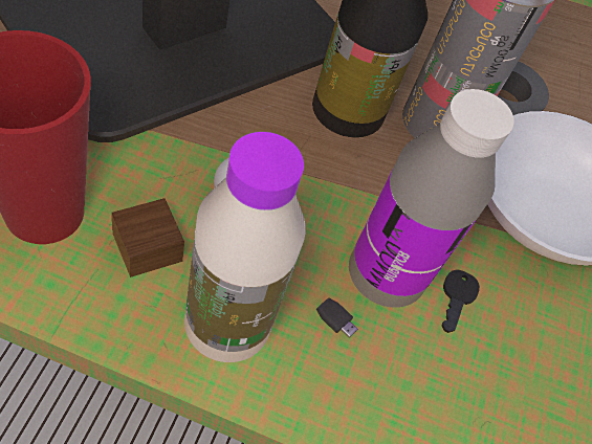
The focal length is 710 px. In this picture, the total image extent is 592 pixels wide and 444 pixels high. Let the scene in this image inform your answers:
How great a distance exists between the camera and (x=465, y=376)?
1.365 feet

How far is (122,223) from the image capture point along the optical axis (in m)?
0.40

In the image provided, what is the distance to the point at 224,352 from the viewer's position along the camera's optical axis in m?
0.38

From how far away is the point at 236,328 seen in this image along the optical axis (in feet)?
1.17

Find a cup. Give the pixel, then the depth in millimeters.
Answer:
(25,97), 381 millimeters

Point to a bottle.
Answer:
(245, 248)

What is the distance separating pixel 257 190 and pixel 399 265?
14.2 cm

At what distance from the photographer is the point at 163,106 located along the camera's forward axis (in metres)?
0.47

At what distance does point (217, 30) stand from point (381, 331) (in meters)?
0.25

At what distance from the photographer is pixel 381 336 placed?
1.379ft

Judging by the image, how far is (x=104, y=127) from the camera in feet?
1.49

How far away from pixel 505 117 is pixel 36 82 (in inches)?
9.36

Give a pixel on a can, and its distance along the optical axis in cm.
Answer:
(483, 29), 42.2 cm

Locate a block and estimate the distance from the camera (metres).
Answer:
[148, 237], 0.401 metres

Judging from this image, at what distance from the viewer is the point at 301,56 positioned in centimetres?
52.5

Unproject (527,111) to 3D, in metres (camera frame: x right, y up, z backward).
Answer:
(0.166, 0.079, -0.522)

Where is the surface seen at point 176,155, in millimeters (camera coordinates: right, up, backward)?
(-78, 43, -466)
